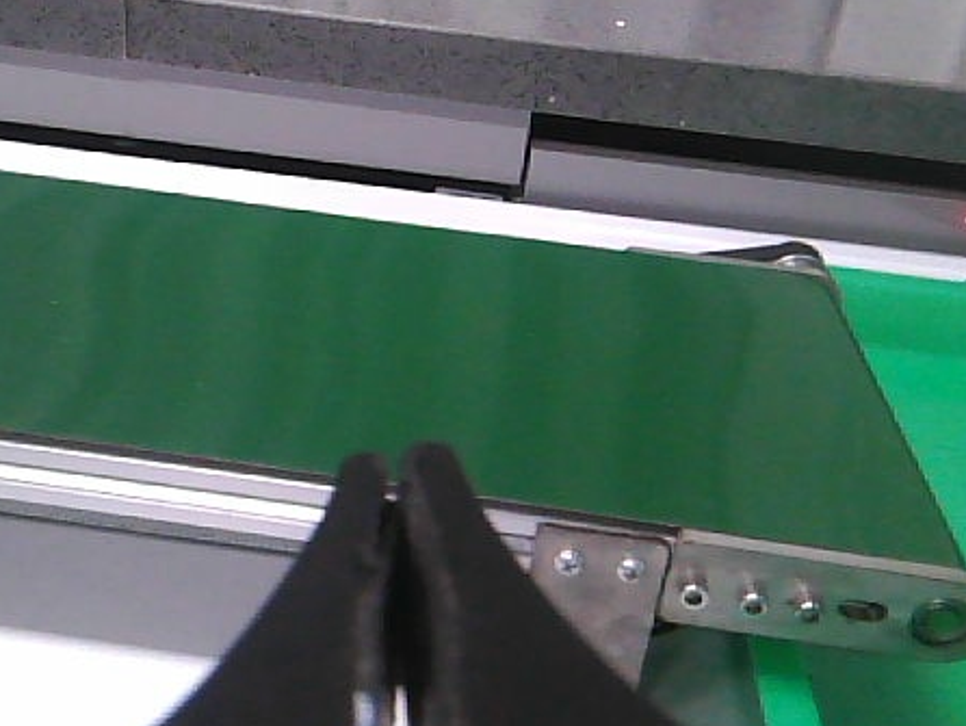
### Up or down in the image to point at the metal bracket at (605, 579)? Answer in JSON.
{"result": "down"}

### Looking at the image, is the metal bracket at (605, 579) situated on the gripper's left or right? Answer in JSON.
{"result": "right"}

### How much reach is still needed along the approach axis to get level with the metal bracket at (605, 579) in millimeters? Answer in JSON.
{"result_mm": 131}

